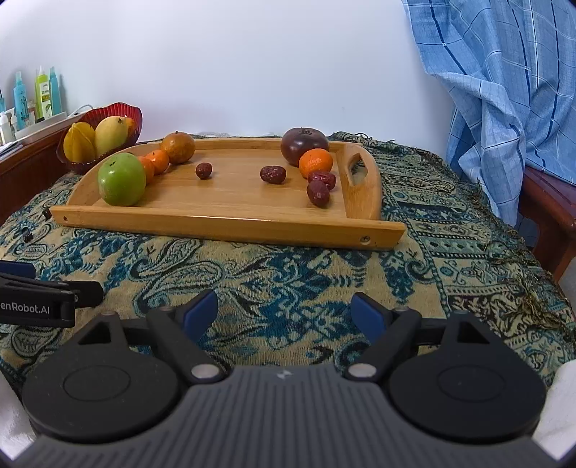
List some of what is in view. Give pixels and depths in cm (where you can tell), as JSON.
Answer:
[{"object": "blue checked fabric", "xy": [505, 89]}, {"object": "wooden tray", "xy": [230, 225], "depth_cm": 20.9}, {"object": "red bowl", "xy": [108, 109], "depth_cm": 50.9}, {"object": "dark purple fruit", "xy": [304, 145], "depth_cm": 32.6}, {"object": "small tangerine", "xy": [316, 161], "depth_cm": 29.5}, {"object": "green apple", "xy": [121, 178], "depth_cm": 23.0}]

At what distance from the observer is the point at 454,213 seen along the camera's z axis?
279 millimetres

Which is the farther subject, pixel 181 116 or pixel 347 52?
pixel 181 116

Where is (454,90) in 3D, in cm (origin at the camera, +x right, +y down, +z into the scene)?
(40.6, -34.7, 49.4)

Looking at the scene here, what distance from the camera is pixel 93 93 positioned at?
0.585 meters

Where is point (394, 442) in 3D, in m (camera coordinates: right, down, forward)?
(0.019, 0.037, 0.034)

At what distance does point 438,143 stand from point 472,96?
178mm

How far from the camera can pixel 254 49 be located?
536 millimetres

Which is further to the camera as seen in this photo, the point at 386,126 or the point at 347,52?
the point at 386,126

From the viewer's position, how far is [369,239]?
0.204 meters

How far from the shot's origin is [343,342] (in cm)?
15.0

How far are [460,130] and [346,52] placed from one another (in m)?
0.337

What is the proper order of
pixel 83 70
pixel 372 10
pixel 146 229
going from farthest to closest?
pixel 83 70 → pixel 372 10 → pixel 146 229

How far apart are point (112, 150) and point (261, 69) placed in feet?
1.285

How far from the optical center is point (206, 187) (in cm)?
29.7

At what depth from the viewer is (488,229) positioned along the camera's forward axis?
259 millimetres

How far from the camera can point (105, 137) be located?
40.7cm

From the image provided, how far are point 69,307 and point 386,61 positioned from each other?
719mm
